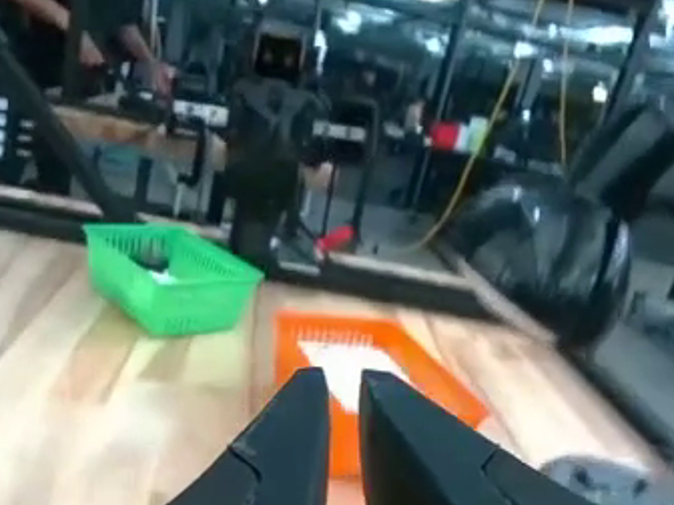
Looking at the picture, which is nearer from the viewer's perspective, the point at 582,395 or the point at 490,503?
the point at 490,503

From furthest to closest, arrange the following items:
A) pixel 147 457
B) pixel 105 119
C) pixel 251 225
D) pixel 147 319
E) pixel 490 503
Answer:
pixel 105 119
pixel 251 225
pixel 147 319
pixel 147 457
pixel 490 503

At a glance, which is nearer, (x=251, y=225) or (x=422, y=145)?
(x=251, y=225)

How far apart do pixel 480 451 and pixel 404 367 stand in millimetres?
455

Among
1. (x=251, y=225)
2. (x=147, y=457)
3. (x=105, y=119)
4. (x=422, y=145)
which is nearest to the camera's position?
(x=147, y=457)

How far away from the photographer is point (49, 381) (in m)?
0.44

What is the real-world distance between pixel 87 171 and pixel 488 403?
0.50m

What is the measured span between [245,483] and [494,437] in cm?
49.2

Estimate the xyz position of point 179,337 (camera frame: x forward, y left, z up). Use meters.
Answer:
(0.557, 0.137, -0.074)

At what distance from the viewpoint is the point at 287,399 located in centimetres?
9.0

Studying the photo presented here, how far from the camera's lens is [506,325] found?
2.630 feet

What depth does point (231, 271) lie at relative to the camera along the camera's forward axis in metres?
0.62

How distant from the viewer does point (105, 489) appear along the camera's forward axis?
13.71 inches

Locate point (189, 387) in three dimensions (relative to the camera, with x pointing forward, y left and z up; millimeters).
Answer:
(480, 111, -102)

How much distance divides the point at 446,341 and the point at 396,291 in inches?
3.99

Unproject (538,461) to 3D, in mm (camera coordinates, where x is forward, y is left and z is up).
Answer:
(497, -152, -159)

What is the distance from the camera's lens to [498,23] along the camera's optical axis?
4.27 metres

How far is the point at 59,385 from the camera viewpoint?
0.44 m

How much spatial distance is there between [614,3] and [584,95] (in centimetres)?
56.4

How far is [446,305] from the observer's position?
789mm

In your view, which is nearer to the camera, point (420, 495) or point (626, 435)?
point (420, 495)

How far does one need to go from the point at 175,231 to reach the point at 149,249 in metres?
0.03

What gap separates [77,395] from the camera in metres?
0.43
